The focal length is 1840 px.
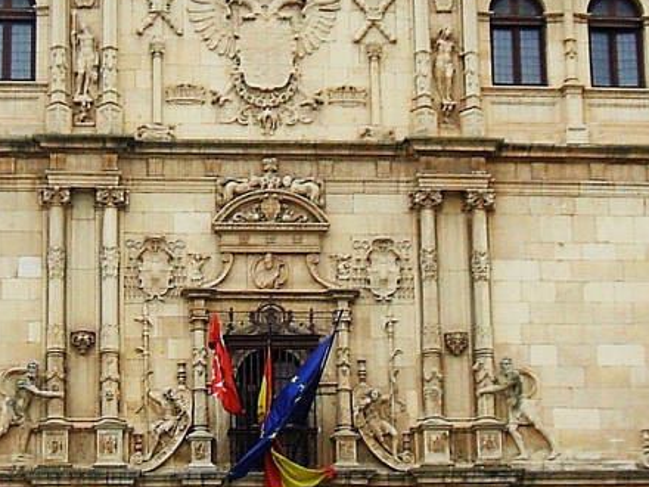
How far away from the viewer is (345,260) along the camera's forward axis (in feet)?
99.8

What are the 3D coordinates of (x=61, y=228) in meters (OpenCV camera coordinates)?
(-4.30, -0.25, 29.84)

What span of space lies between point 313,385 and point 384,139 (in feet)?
15.3

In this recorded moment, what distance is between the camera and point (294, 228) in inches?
1195

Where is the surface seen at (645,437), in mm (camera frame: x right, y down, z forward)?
(5263, 3189, 30390)

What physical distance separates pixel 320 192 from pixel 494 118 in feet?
10.9

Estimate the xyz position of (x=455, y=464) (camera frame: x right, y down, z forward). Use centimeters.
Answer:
(209, 353, 2948)

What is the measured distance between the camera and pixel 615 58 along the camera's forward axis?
106 feet

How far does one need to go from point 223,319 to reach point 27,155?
4.24 m

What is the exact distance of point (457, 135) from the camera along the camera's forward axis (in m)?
30.9

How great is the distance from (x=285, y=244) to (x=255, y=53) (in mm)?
3358

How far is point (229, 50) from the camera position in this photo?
1225 inches

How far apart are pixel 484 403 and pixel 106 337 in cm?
620

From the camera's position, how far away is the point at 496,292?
3063cm

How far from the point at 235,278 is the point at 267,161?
2060 millimetres

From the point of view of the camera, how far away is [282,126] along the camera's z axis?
30921 millimetres

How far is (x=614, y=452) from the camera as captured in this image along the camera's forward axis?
99.6 ft

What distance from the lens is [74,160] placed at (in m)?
30.0
